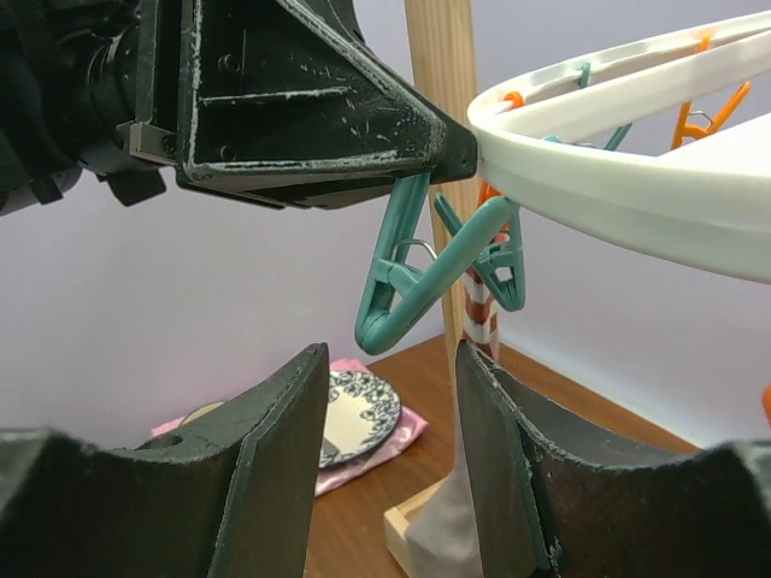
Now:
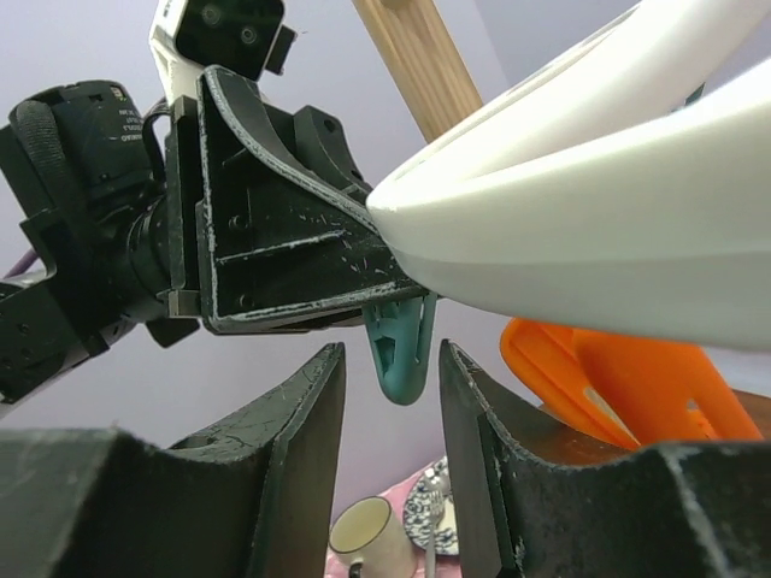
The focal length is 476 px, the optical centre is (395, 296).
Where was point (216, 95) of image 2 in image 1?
out of view
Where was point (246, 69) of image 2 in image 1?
out of view
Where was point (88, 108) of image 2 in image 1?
out of view
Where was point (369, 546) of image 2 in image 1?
hidden
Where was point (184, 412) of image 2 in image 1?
[32, 271]
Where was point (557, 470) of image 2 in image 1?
on the gripper
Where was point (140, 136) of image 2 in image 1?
out of view
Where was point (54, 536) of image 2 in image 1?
on the gripper
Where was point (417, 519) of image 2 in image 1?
hidden
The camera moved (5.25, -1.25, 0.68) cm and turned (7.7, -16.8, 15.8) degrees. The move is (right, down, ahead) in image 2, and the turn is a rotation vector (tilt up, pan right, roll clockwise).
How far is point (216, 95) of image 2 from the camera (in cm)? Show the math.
In image 1: out of view, so can't triangulate
Depth ≈ 17.3 cm
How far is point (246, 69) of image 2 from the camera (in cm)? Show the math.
In image 1: out of view, so can't triangulate
Depth ≈ 21.9 cm
